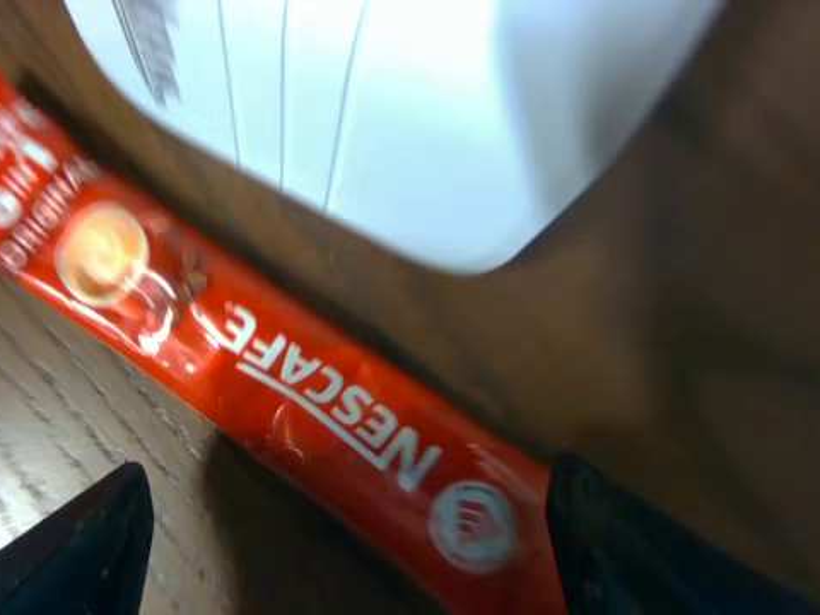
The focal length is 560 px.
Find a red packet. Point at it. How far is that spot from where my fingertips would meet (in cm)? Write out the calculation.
Where the fingertips would meet: pixel (337, 508), depth: about 9.5 cm
Red packet: pixel (424, 484), depth: about 10.3 cm
Forward = object depth - fingertip depth = 10.3 - 9.5 = 0.8 cm
Right of the fingertips: about 1.6 cm
Down from the fingertips: about -0.1 cm
Distance = sqrt(forward^2 + right^2 + down^2) = sqrt(0.8^2 + 1.6^2 + (-0.1)^2) = 1.8 cm
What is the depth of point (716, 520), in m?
0.115
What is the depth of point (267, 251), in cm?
12.3
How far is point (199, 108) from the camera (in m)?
0.101
